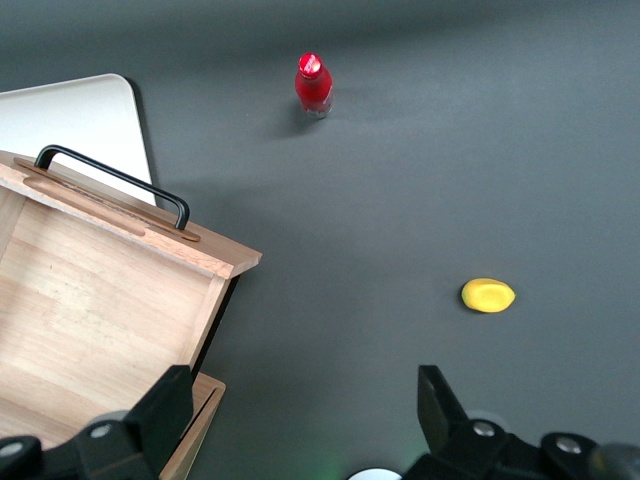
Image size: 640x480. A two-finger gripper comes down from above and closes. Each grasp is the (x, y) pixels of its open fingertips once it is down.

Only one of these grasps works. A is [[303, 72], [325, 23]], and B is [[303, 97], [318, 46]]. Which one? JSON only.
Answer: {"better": "B", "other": "finger_hits_object"}

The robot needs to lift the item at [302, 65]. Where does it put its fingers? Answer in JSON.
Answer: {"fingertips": [[294, 82], [332, 71]]}

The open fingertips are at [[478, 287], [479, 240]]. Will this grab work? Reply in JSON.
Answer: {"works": false, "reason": "finger_hits_object"}

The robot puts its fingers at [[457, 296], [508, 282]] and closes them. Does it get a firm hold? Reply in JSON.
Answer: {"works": true}

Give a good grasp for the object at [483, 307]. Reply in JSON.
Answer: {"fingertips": [[485, 269], [486, 316]]}

